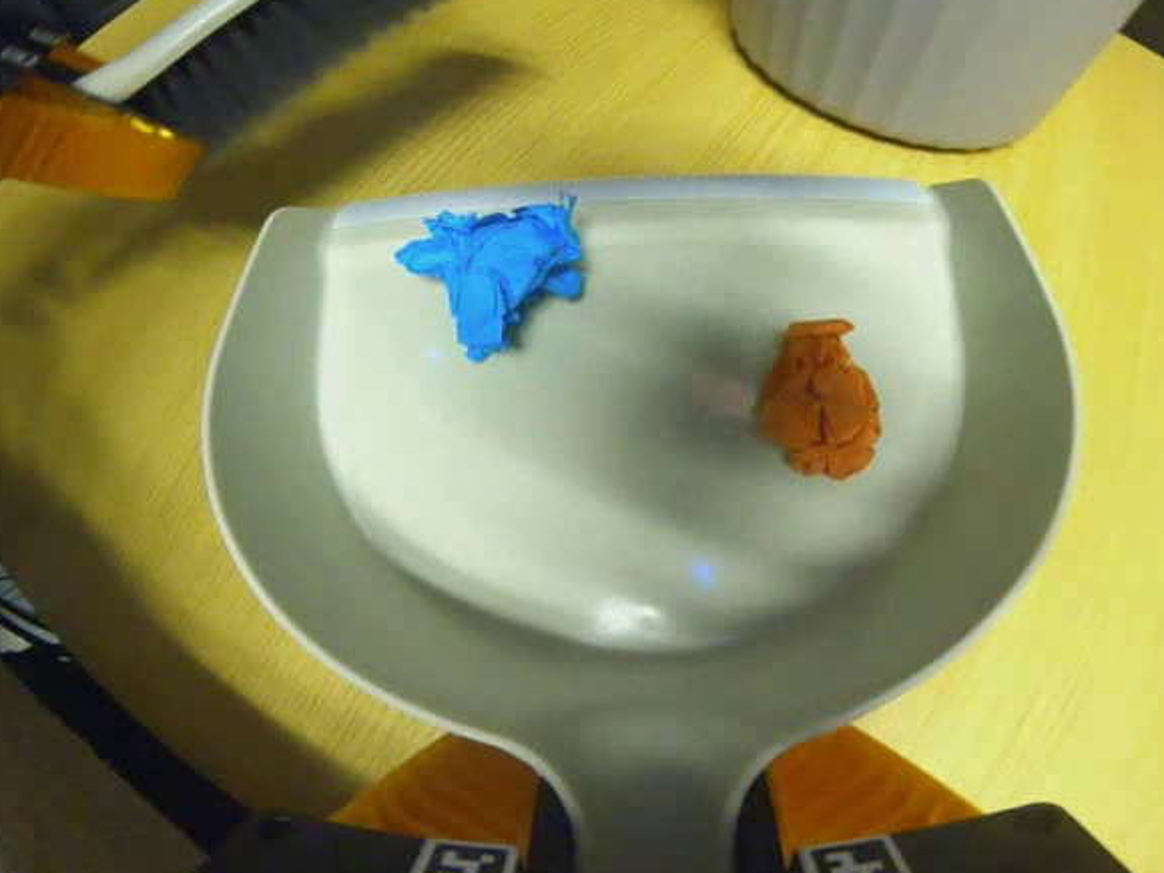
How wide should I open the fingers to get around the orange scrap? Use a full sentence.
The span of the orange scrap from edge to edge is 3.0 centimeters.
What distance is the blue paper from the camera at? Use a full sentence.
The depth of the blue paper is 16.7 centimeters.
Checking: how far is the orange scrap from my camera right now? Use a full sentence.
The range from the camera to the orange scrap is 16.3 centimeters.
